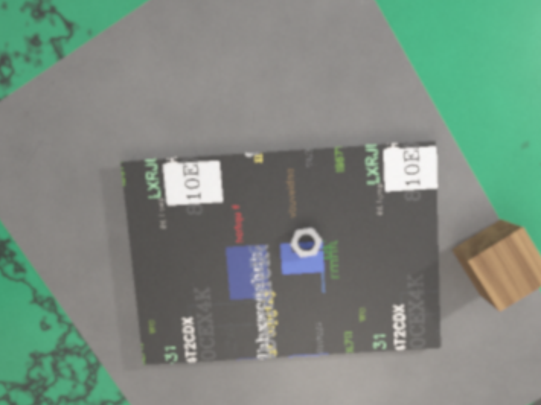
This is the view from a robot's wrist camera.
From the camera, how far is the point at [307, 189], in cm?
roughly 39.4 centimeters
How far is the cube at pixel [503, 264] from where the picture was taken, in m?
roughly 0.361 meters
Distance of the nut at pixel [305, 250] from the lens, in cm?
roughly 39.1 centimeters
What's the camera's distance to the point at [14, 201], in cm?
roughly 41.9 centimeters
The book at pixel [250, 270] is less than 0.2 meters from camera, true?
no
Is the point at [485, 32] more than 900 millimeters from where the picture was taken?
no
